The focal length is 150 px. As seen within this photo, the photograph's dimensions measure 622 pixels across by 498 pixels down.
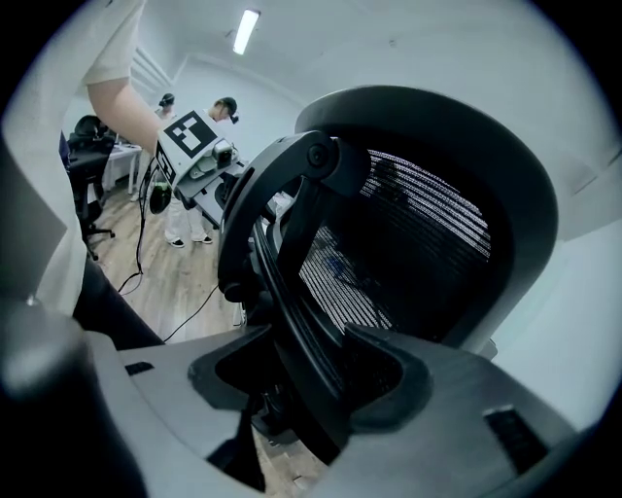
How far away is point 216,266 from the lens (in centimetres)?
137.7

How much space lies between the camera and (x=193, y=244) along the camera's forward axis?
1397 millimetres

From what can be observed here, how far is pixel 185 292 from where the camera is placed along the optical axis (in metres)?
0.951

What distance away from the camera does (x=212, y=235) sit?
1699 mm

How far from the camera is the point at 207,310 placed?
0.968 m

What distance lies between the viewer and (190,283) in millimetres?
1040

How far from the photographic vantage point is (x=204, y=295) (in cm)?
105.6

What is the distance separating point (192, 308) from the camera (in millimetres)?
900

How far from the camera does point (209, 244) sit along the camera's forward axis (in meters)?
1.548
